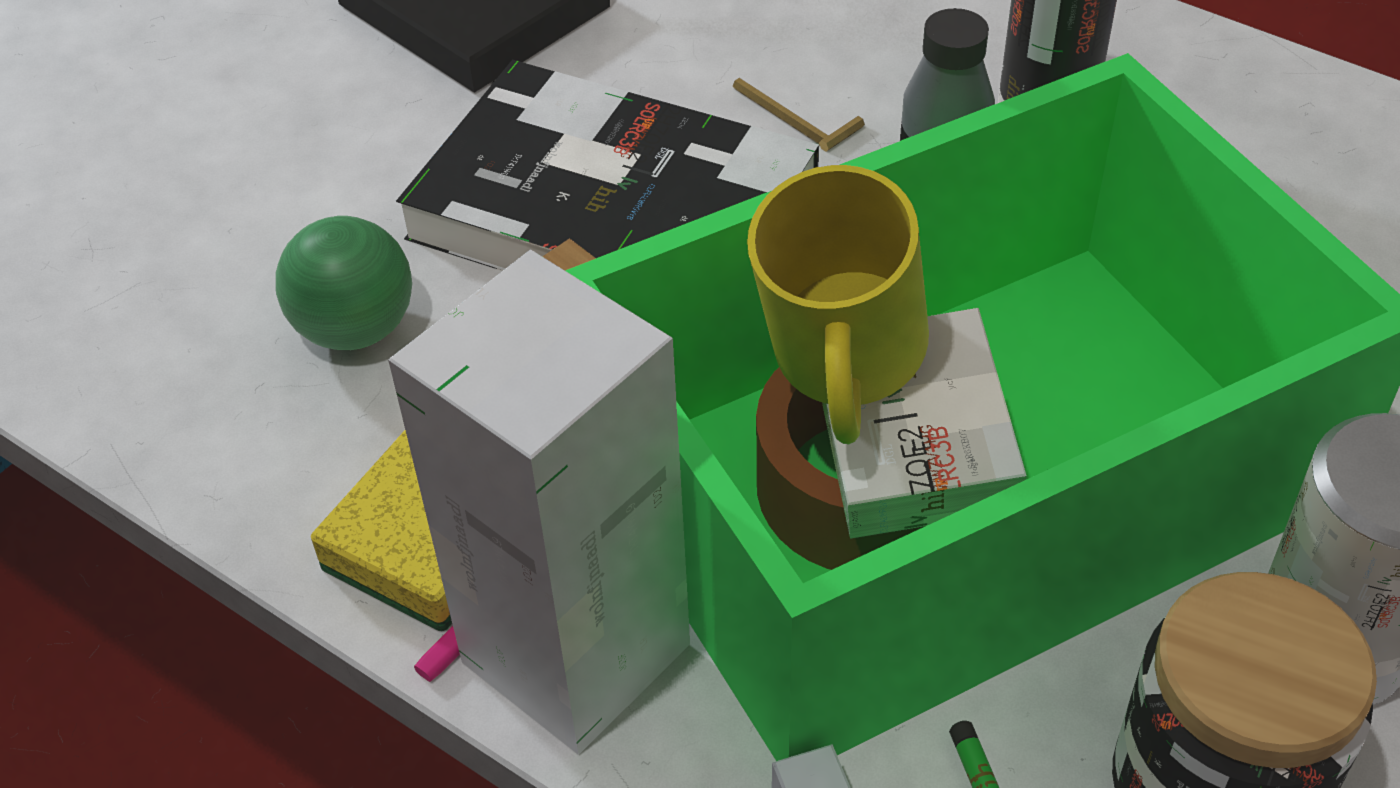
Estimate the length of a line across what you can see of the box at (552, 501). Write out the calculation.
Real size ≈ 10.1 cm
Edges: (430, 532), (679, 471)
Size in pixels = sqrt((679 - 430)^2 + (532 - 471)^2) = 256 px
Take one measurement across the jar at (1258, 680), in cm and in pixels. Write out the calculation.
Real size ≈ 8.4 cm
Edges: (1136, 680), (1376, 680)
Size in pixels = 1376 - 1136 = 240 px
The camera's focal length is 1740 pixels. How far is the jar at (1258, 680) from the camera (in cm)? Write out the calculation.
Distance = focal length * real size / size in pixels = 1740 * 8.4 / 240 = 60.9 cm
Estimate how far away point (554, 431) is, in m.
0.581
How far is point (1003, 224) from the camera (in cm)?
85.4
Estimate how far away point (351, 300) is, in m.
0.832
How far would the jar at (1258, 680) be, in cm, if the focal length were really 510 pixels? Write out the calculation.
Distance = focal length * real size / size in pixels = 510 * 8.4 / 240 = 17.9 cm
